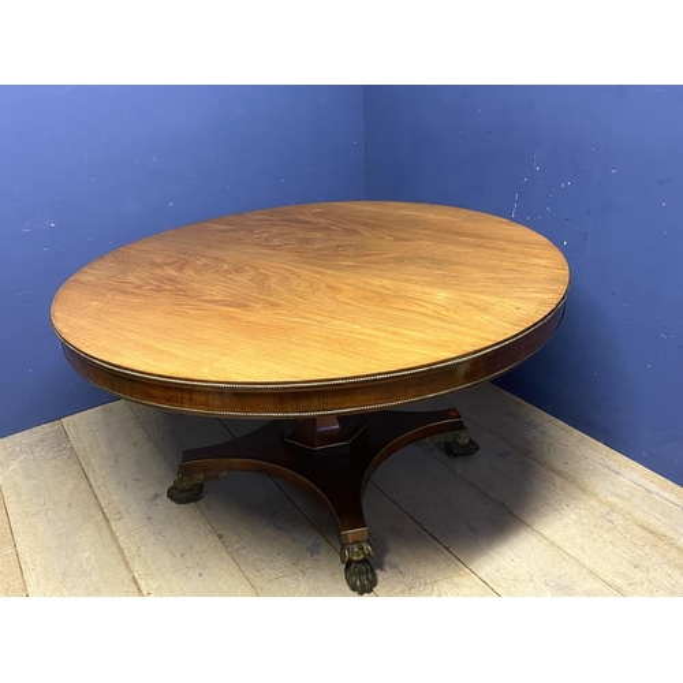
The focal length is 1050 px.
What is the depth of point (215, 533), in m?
2.770
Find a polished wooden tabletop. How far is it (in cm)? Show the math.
Position in the image: (310, 305)
Opposite edges: (56, 325), (568, 276)
Apparent span = sqrt((568 - 56)**2 + (325 - 276)**2) = 514 px
True span ~ 115.1 cm
Depth = focal length * true span / apparent span = 1050 * 115.1 / 514 = 235.1 cm
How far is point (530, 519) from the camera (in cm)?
274.0
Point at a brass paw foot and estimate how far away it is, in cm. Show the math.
Position in the image: (358, 567)
Opposite edges: (354, 544), (364, 594)
Apparent span = sqrt((364 - 354)**2 + (594 - 544)**2) = 51 px
True span ~ 12.4 cm
Depth = focal length * true span / apparent span = 1050 * 12.4 / 51 = 255.3 cm
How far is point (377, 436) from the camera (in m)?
2.851
